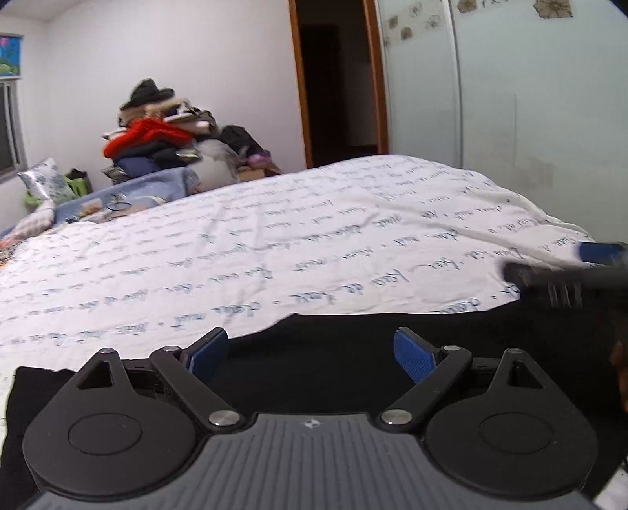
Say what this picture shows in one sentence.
A gripper with dark gray jaws and blue pads is held over a black piece of cloth on a bed with a white patterned sheet, with a pile of clothes in the background.
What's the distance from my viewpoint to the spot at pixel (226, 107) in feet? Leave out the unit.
7.9
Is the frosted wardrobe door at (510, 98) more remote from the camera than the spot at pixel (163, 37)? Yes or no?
no
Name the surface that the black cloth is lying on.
It is lying on a bed covered with a white sheet printed with blue-gray script.
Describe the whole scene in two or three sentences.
A black piece of cloth is spread on a white sheet printed with rows of blue-gray script, and a dark gripper with blue pads is in the foreground. Another dark, blurry device with a blue part is at the right edge, with part of a hand near it. Behind the bed are a heap of clothes with a black hat on top, a dark doorway with a wooden frame, and pale frosted panels with flower decorations.
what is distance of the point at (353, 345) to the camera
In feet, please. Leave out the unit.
0.7
